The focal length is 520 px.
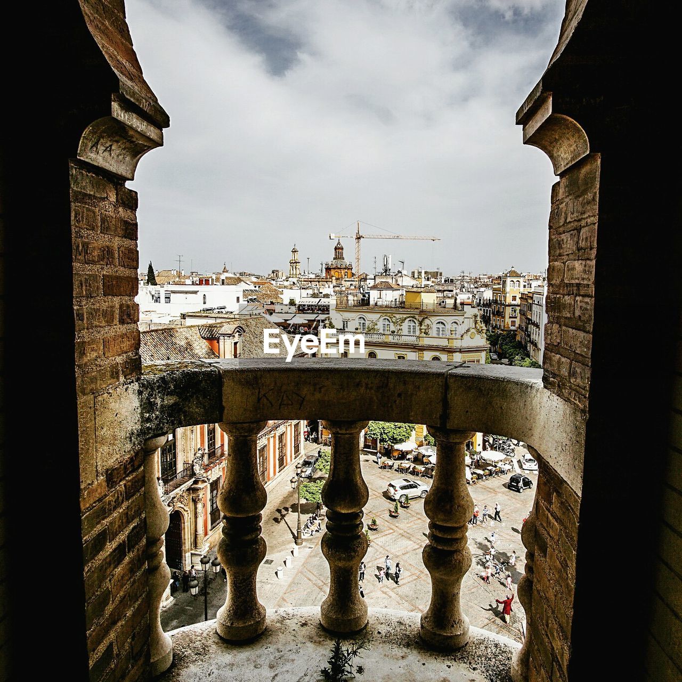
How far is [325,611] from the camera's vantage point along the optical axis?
2941 mm

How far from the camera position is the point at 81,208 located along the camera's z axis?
2.09 metres

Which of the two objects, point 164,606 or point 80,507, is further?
point 164,606

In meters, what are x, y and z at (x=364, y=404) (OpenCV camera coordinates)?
(0.12, 0.34, 2.79)

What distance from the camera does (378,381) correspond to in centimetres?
278

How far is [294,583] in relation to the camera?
1791cm

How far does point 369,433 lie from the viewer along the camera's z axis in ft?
95.6

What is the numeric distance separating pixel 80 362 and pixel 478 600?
58.3 feet

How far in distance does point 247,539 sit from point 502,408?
151 cm

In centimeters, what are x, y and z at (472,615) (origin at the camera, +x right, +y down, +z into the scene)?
(395, 824, 1570)

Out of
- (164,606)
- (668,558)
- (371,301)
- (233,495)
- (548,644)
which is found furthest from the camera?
(371,301)

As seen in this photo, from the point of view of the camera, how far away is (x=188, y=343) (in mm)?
19516

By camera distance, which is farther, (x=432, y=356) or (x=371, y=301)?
(x=371, y=301)

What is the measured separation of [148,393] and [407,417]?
52.0 inches

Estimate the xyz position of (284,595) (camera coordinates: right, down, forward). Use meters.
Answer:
(-1.83, 8.28, 17.03)

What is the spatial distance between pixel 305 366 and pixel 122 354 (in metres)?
0.91

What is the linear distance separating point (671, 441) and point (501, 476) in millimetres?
28059

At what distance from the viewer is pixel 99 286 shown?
7.28 ft

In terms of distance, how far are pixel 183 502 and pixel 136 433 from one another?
57.5 ft

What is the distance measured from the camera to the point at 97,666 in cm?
220

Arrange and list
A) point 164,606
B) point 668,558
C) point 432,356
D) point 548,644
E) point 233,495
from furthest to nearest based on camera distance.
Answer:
1. point 432,356
2. point 164,606
3. point 233,495
4. point 548,644
5. point 668,558

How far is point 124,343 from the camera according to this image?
2445mm

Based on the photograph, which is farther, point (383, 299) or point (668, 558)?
point (383, 299)
